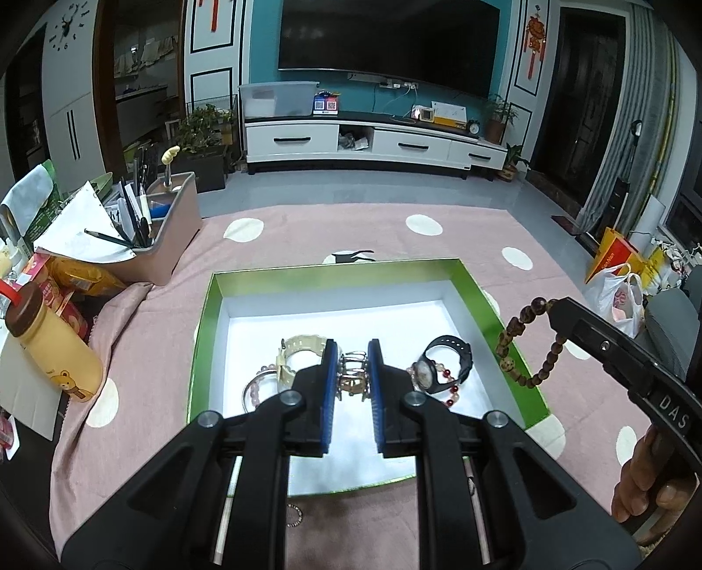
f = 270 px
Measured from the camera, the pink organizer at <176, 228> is 338 millimeters away.
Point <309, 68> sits 1424 millimeters from the camera.
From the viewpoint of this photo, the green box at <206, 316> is 217 millimeters away.
